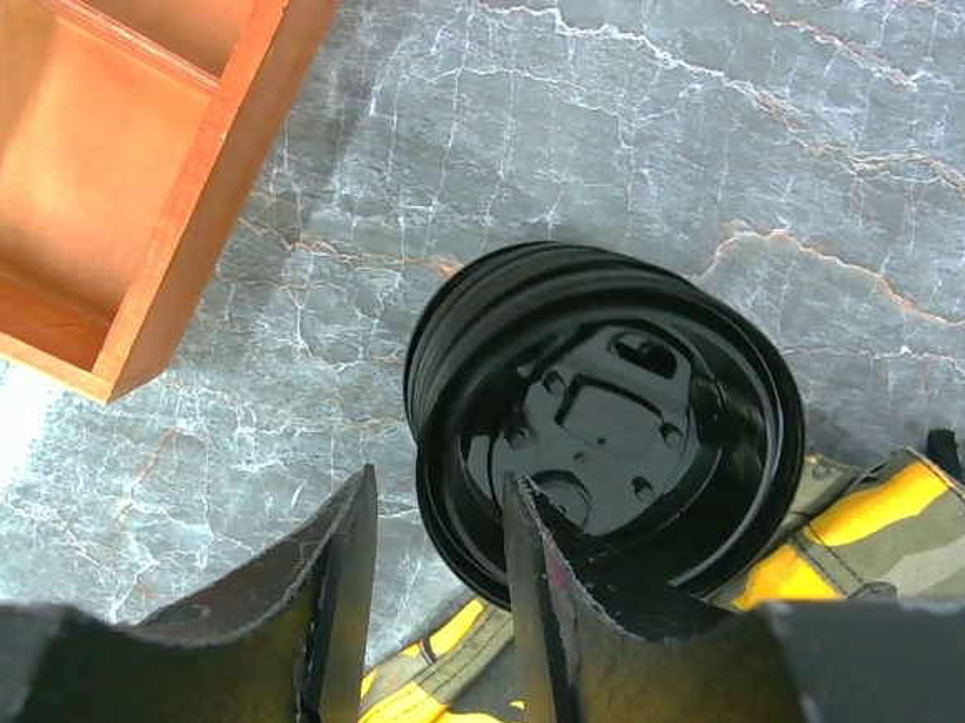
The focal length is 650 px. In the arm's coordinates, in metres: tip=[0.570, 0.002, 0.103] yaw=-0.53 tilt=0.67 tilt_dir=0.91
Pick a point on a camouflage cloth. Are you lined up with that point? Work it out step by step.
Camouflage cloth: at (895, 531)
Where the gripper would land if lowered vertically: (433, 469)
Error right in the picture ≈ 0.142 m
Error up in the picture ≈ -0.029 m
Picture right, in the arm's axes = (cos(yaw), sin(yaw)) = (cos(-0.53), sin(-0.53)) = (0.863, -0.506)
Picture up, in the arm's axes = (-sin(yaw), cos(yaw)) = (0.506, 0.863)
Move = error right × picture right + error up × picture up = 0.142 × (0.863, -0.506) + (-0.029) × (0.506, 0.863) = (0.108, -0.097) m
Goal = tip + move = (0.570, 0.002) + (0.108, -0.097) = (0.678, -0.095) m
Length of the move = √(0.108² + (-0.097)²) = 0.145 m
Lined up (within 0.02 m)? 0.145 ≥ 0.02, so no
